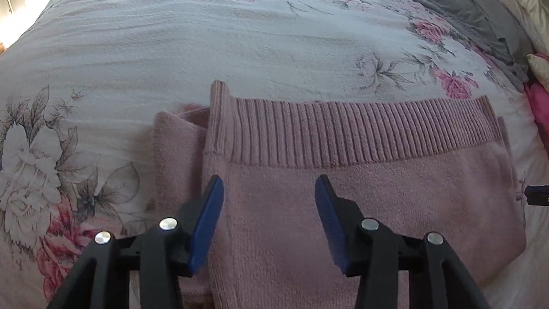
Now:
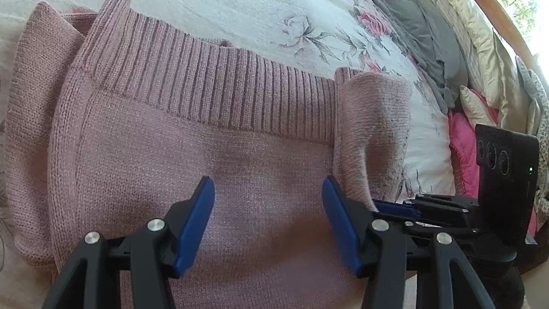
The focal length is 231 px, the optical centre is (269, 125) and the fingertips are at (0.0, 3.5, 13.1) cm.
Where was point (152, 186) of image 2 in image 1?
[287, 224]
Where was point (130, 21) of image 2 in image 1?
[235, 106]
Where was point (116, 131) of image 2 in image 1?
[251, 191]
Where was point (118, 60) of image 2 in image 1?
[237, 139]
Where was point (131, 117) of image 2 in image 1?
[260, 178]
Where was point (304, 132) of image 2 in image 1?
[399, 153]
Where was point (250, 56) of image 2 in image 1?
[339, 106]
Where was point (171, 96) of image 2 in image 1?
[286, 154]
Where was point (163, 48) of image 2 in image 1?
[268, 120]
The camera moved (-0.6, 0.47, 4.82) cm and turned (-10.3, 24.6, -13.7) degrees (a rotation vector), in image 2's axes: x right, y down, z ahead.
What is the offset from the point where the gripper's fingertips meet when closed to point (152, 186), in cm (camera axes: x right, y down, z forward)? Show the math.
In image 1: (287, 224)
Lens distortion: too large to triangulate
Estimated depth ≈ 12.6 cm
Right of the camera ≈ -7.2 cm
Down from the camera ≈ 3.8 cm
From the fingertips = (right, down, depth) − fingertips = (-7.2, 3.8, 12.6) − (0.0, 3.5, 13.1) = (-7.2, 0.3, -0.5) cm
Would closing now pinch that exact spot? no
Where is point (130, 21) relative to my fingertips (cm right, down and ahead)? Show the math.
In image 1: (235, 106)
Lens distortion: too large to triangulate
Estimated depth ≈ 14.0 cm
Right of the camera ≈ -10.6 cm
Down from the camera ≈ -8.0 cm
From the fingertips = (right, down, depth) − fingertips = (-10.6, -8.0, 14.0) − (0.0, 3.5, 13.1) = (-10.6, -11.5, 0.9) cm
Would closing now pinch that exact spot? no
